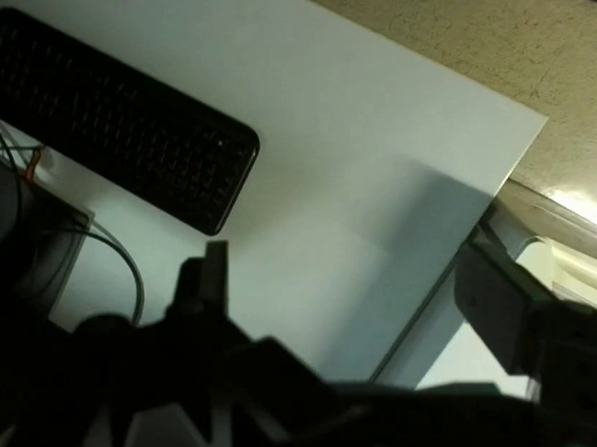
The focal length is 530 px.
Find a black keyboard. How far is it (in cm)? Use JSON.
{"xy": [111, 121], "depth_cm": 76.5}
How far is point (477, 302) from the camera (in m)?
0.156
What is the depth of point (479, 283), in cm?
15.5
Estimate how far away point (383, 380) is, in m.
0.728
